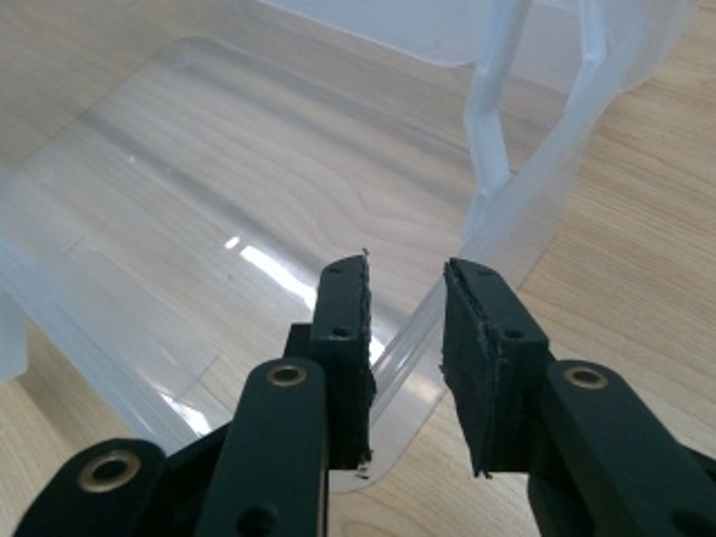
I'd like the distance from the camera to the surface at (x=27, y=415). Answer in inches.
8.9 in
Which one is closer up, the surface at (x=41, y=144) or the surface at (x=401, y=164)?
The surface at (x=401, y=164)
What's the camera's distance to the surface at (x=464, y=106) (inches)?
10.8 in
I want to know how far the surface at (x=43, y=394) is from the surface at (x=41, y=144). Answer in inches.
7.2 in
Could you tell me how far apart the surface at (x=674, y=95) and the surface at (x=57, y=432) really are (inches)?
13.6 in
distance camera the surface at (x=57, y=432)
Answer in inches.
8.6 in
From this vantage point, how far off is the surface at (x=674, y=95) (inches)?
9.9 in
